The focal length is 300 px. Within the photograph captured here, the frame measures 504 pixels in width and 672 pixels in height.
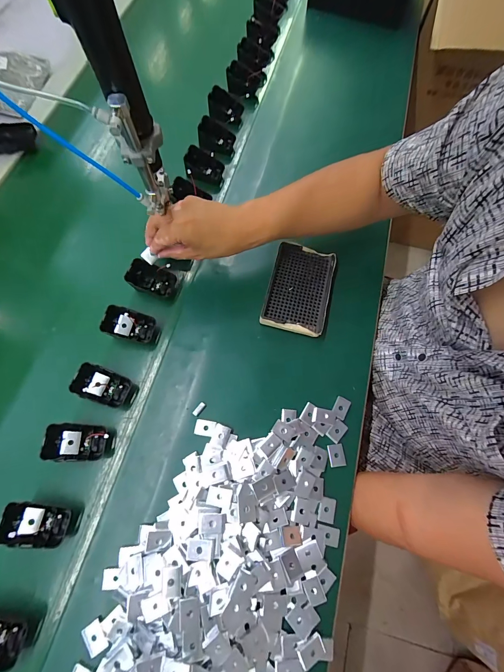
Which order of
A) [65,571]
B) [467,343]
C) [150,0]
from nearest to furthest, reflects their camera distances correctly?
[467,343], [65,571], [150,0]

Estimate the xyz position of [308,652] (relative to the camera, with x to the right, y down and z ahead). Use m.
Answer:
(0.061, 0.339, 0.319)

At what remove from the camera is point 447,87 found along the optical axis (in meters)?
0.828

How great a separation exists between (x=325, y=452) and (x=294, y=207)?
326 millimetres

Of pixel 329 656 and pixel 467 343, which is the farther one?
pixel 329 656

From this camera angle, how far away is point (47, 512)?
365 mm

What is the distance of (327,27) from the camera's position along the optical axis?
0.741 meters

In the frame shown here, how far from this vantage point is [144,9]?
38.43 inches

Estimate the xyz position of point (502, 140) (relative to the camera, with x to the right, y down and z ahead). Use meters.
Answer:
(0.201, -0.156, 0.242)

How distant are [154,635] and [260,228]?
18.67 inches

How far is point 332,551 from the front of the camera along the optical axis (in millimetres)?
363

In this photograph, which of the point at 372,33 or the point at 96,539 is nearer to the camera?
the point at 96,539

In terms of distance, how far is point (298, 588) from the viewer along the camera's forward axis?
1.128ft

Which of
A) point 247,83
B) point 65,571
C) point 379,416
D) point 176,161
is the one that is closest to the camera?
point 65,571

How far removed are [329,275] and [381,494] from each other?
31.1 cm

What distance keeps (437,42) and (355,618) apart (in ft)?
4.831

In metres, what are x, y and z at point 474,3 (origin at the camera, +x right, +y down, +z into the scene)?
(0.458, -0.684, 0.624)

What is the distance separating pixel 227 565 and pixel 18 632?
0.238 meters

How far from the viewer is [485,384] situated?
255 mm

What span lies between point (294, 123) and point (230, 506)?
0.773 meters

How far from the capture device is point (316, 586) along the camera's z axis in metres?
0.346

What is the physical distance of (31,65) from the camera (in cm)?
63.1

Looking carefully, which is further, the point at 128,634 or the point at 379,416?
the point at 379,416
